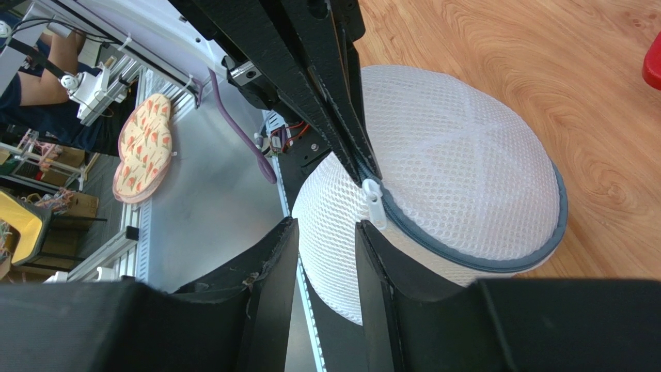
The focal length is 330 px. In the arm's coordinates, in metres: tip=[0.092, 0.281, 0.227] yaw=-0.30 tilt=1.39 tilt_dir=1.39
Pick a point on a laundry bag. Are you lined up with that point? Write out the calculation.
Laundry bag: pixel (465, 204)
Going straight down, the gripper lands at: (456, 291)
Offset right in the picture ~ 0.051 m
Offset up in the picture ~ 0.015 m
Picture right, in the arm's axes = (cos(yaw), sin(yaw)) = (cos(-0.30), sin(-0.30)) = (0.955, -0.296)
Picture up, in the arm's axes = (-sin(yaw), cos(yaw)) = (0.296, 0.955)
Move = offset right * picture right + offset up * picture up = 0.051 * (0.955, -0.296) + 0.015 * (0.296, 0.955) = (0.053, -0.001) m
Target = tip + move = (0.092, 0.281) + (0.053, -0.001) = (0.145, 0.280) m
Distance to move = sqrt(0.053**2 + (-0.001)**2) = 0.053 m
Lined up (within 0.02 m)? 0.053 >= 0.02, so no
